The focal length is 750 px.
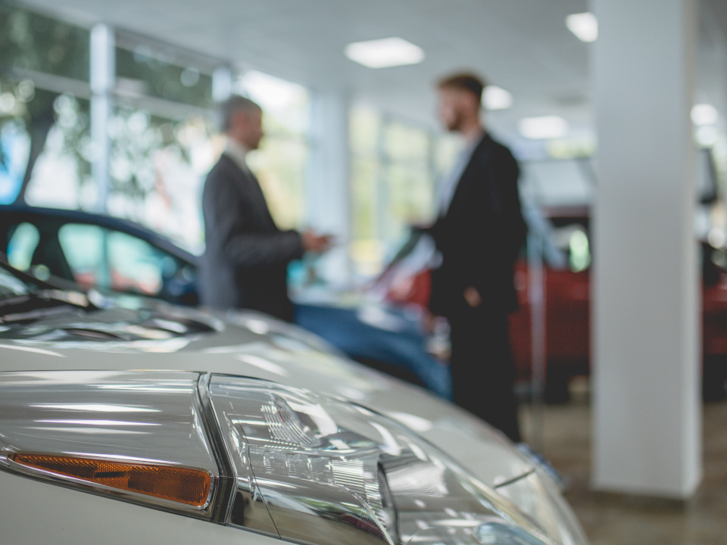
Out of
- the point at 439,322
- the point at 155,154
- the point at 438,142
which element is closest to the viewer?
the point at 439,322

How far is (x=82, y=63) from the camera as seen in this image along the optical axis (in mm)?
8383

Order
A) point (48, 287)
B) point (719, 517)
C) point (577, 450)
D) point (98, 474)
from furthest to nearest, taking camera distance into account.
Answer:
1. point (577, 450)
2. point (719, 517)
3. point (48, 287)
4. point (98, 474)

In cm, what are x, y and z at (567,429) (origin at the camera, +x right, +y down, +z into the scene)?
(128, 99, 470)

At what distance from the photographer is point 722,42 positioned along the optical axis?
875 cm

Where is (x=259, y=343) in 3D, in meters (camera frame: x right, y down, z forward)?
(-0.21, 0.15, 1.54)

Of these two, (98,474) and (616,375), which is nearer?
(98,474)

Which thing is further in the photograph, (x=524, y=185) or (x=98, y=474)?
(x=524, y=185)

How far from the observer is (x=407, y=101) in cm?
1280

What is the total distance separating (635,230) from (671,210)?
0.17 metres

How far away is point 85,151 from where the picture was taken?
27.6 feet

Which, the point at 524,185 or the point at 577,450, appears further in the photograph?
the point at 524,185

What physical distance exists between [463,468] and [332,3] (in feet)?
22.9

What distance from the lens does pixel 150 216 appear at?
914 centimetres

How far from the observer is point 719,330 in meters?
5.48

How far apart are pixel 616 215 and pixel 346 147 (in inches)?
370

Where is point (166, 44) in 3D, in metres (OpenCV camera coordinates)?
(-2.43, -2.81, 9.19)

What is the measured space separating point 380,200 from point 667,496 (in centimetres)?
1173

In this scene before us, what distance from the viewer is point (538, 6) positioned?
7586 mm

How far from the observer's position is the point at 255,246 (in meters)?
2.76

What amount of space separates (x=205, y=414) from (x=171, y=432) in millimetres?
54

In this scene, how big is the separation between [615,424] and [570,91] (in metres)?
9.58

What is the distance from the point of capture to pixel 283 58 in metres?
9.98
